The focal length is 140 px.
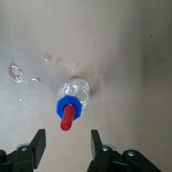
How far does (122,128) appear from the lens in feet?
0.992

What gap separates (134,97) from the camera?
11.30 inches

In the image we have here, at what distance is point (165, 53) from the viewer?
26.7cm

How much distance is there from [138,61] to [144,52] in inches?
0.75

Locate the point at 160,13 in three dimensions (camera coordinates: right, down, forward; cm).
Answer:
(13.1, -12.9, 25.3)

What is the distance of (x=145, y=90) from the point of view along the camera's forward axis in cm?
28.3

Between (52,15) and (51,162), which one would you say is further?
(51,162)

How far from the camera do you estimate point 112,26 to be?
260mm

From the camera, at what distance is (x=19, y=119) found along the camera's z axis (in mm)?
310

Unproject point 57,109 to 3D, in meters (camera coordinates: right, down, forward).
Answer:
(-0.039, 0.032, 0.186)

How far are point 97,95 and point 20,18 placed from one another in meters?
0.218

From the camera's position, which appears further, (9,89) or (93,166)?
(9,89)

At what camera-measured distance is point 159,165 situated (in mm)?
316

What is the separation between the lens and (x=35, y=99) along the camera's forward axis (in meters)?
0.298

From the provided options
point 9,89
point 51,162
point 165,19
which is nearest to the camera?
point 165,19

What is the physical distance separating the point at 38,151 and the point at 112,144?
0.227 meters

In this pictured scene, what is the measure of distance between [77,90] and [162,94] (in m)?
0.177
